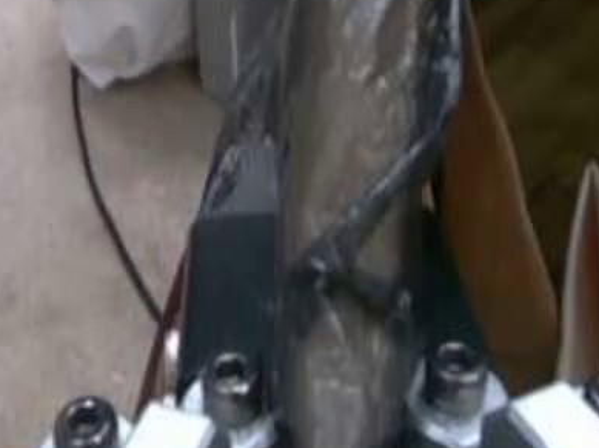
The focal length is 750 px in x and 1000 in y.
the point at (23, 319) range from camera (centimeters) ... 57.5
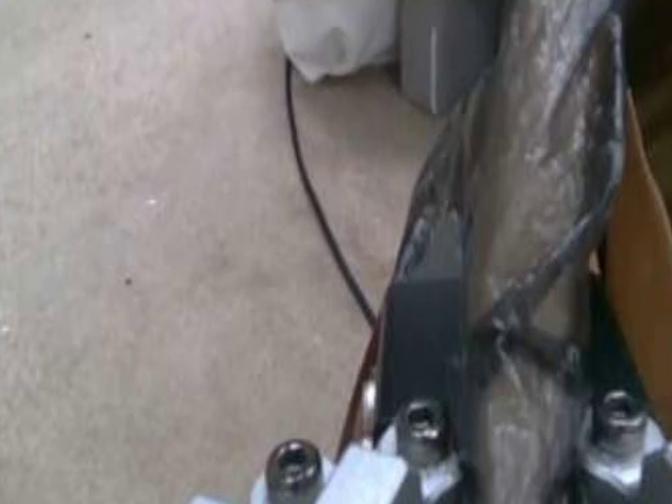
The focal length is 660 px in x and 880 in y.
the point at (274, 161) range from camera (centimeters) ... 69.8
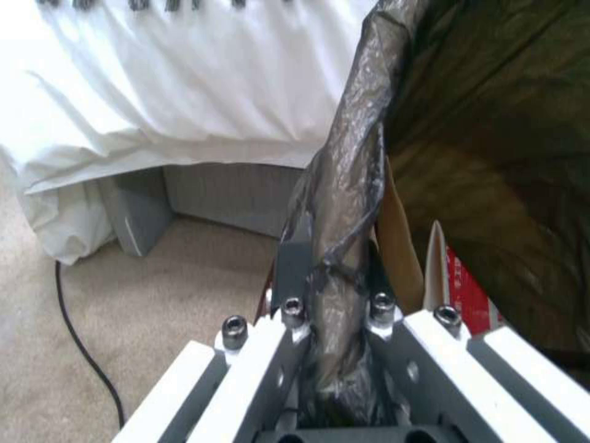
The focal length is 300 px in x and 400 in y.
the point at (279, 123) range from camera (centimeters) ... 41.5
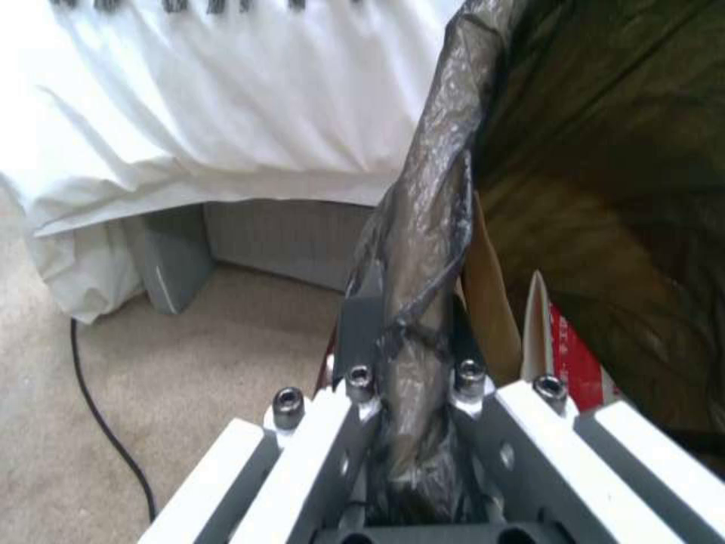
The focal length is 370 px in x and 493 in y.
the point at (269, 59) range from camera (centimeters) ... 39.0
